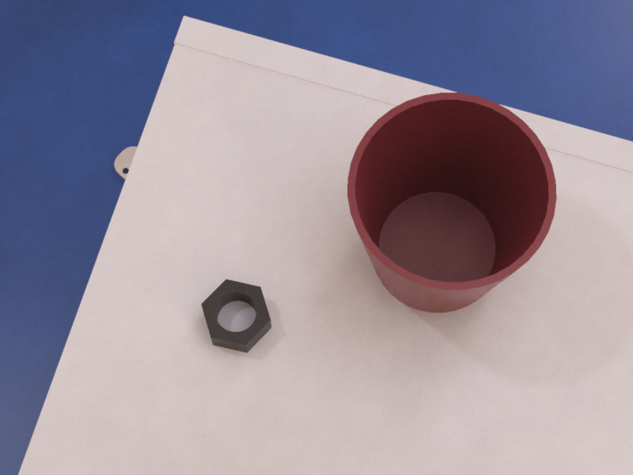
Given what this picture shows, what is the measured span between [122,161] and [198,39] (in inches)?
11.19

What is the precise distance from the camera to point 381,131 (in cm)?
60.0

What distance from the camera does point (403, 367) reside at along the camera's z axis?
25.50 inches

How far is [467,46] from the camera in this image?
0.994 metres

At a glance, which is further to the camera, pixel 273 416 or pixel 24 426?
pixel 24 426

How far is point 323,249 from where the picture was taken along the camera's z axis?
663 mm

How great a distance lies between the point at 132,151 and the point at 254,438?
367mm

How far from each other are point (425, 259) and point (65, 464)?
17.2 cm

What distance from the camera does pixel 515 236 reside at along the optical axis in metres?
0.629

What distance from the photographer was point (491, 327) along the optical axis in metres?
0.653

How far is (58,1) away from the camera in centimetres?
100.3

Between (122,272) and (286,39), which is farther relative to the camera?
(286,39)

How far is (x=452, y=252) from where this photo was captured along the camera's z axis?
0.659m

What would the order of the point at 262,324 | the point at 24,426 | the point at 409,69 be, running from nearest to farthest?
the point at 262,324 → the point at 24,426 → the point at 409,69

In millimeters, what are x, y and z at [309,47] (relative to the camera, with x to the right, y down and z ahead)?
(-4, -122, 993)

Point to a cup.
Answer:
(449, 198)

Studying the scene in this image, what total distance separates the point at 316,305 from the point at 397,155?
2.99 inches

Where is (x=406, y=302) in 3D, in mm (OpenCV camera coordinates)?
(38, 27, 649)
